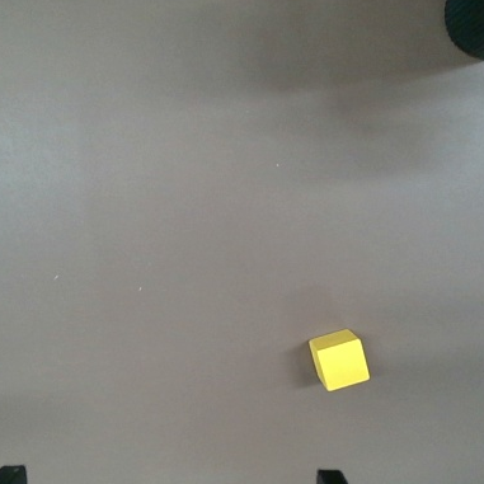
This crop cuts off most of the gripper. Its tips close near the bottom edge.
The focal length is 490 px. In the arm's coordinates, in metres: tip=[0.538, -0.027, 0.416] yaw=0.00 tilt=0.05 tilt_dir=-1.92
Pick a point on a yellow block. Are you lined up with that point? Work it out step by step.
Yellow block: pixel (338, 362)
Spot straight below the gripper: (202, 295)
Error right in the picture ≈ 0.151 m
Error up in the picture ≈ -0.071 m
Picture right, in the arm's axes = (cos(yaw), sin(yaw)) = (cos(0.00), sin(0.00)) = (1.000, 0.000)
Picture up, in the arm's axes = (-sin(yaw), cos(yaw)) = (0.000, 1.000)
Move = error right × picture right + error up × picture up = 0.151 × (1.000, 0.000) + (-0.071) × (0.000, 1.000) = (0.151, -0.071) m
Target = tip + move = (0.538, -0.027) + (0.151, -0.071) = (0.689, -0.098) m
Length of the move = √(0.151² + (-0.071)²) = 0.167 m
Lined up (within 0.02 m)? 0.167 ≥ 0.02, so no
